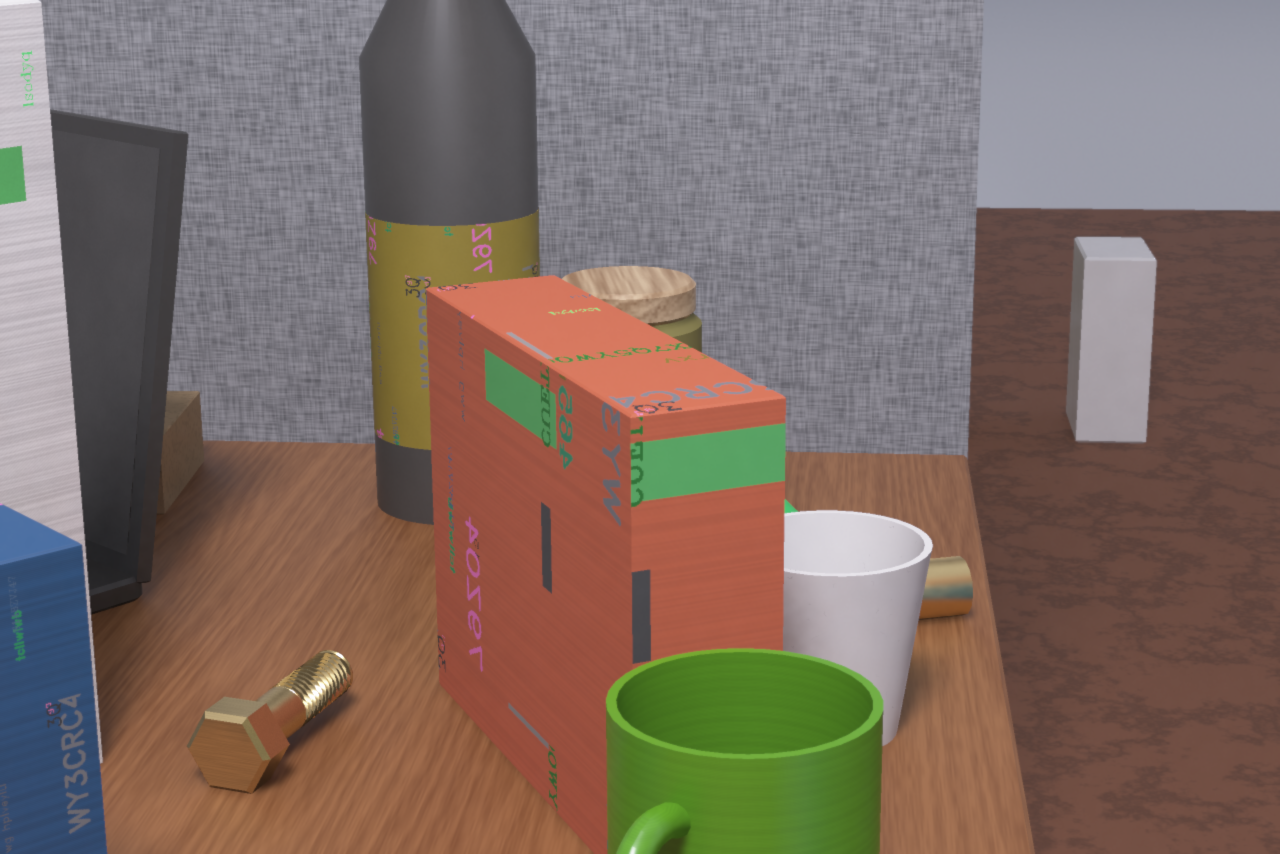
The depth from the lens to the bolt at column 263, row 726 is 836 mm.
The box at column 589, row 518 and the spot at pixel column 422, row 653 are 242 mm apart.
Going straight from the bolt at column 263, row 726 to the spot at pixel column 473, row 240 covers 338 mm.
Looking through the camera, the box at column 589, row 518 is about 754 mm away.
